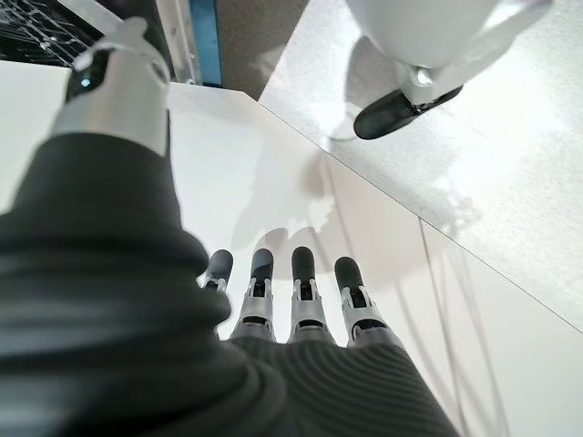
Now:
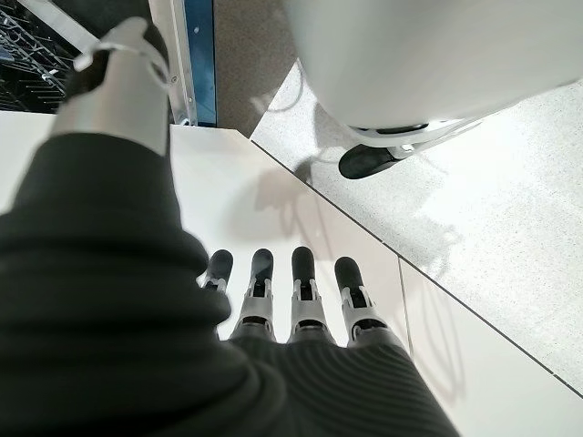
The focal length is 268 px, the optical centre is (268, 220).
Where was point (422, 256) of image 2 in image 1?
[443, 217]
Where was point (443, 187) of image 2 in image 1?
[468, 142]
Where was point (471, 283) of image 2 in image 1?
[496, 244]
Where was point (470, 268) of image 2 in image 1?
[496, 228]
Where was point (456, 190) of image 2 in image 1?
[483, 145]
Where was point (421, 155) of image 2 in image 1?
[443, 108]
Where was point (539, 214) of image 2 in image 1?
[572, 167]
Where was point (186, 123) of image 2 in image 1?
[190, 83]
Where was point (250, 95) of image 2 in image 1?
[257, 54]
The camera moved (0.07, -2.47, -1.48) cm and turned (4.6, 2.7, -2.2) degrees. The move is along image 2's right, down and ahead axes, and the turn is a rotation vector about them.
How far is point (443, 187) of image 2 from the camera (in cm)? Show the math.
Same point in image 1: (468, 142)
Lens distortion: small
Without the rotation = (468, 142) rotated by (-4.6, -2.7, 2.2) degrees = (448, 174)
Shift in y = 174 - 187 = -13 px
Pixels from centre = 174 - 220 = -46 px
Depth = (focal length * move down - pixels from centre * move ahead) / shift = (268 * (-2.47) - (-46) * (-1.48)) / (-13) = (-661.96 - 68.08) / (-13) = -730.04 / (-13) = 56.2 cm
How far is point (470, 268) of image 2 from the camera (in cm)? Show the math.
Same point in image 1: (496, 228)
Lens distortion: small
Without the rotation = (496, 228) rotated by (-4.6, -2.7, 2.2) degrees = (476, 257)
Shift in y = 257 - 268 = -11 px
Pixels from centre = 257 - 220 = 37 px
Depth = (focal length * move down - pixels from centre * move ahead) / shift = (268 * (-2.47) - 37 * (-1.48)) / (-11) = (-661.96 - (-54.76)) / (-11) = -607.2 / (-11) = 55.2 cm
